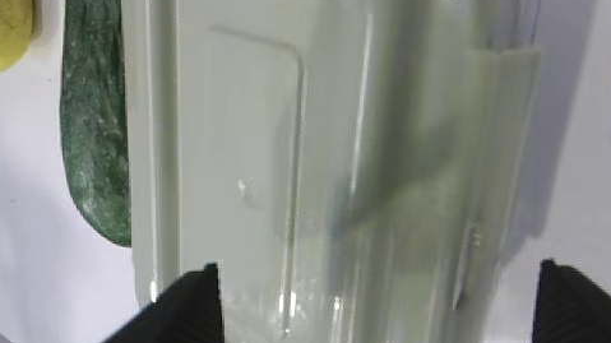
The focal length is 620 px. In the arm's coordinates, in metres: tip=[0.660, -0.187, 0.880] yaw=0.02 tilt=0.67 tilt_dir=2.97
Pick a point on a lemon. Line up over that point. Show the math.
Lemon: pixel (1, 13)
Spot straight below the gripper: (389, 295)
Gap right in the image ≈ -0.239 m
Gap up in the image ≈ 0.044 m
Image right, in the arm's axes = (cos(yaw), sin(yaw)) = (cos(0.02), sin(0.02)) = (1.000, 0.020)
Image up, in the arm's axes = (-sin(yaw), cos(yaw)) = (-0.020, 1.000)
Move = gap right × image right + gap up × image up = -0.239 × (1.000, 0.020) + 0.044 × (-0.020, 1.000) = (-0.240, 0.039) m
New position = tip + move = (0.660, -0.187) + (-0.240, 0.039) = (0.420, -0.148) m
Distance to move = √((-0.240)² + 0.039²) = 0.243 m
Already lined up (within 0.02 m)? 0.243 ≥ 0.02, so no
